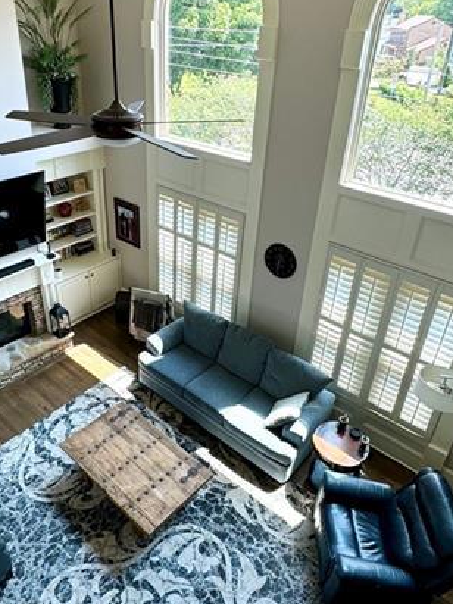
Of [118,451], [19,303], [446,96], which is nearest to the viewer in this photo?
[446,96]

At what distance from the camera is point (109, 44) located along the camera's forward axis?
16.9 feet

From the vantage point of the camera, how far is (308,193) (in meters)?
4.49

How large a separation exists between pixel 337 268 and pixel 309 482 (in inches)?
76.9

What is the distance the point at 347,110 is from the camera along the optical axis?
396 cm

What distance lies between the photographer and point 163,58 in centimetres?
497

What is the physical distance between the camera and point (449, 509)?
360cm

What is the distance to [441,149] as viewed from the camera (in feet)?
12.7

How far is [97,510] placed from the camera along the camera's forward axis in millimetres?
4283

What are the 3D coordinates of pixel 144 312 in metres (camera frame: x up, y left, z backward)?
(-0.10, 1.08, -6.09)

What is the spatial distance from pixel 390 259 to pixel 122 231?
3.56m

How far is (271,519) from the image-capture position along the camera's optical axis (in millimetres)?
4400

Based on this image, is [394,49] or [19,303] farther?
[19,303]

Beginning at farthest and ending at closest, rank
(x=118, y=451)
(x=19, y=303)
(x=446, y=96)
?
(x=19, y=303)
(x=118, y=451)
(x=446, y=96)

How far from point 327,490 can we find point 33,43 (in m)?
5.44

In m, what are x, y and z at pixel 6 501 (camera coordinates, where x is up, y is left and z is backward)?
(-1.77, 1.99, -4.27)

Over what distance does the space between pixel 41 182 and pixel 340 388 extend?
3.94 metres

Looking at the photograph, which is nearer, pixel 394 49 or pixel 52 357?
pixel 394 49

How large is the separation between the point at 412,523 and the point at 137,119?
3459mm

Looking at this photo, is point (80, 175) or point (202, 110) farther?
point (80, 175)

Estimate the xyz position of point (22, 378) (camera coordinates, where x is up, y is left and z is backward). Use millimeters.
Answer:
(-882, 2430, -5527)

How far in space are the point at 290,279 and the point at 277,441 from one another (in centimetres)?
159

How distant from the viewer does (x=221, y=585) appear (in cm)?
389
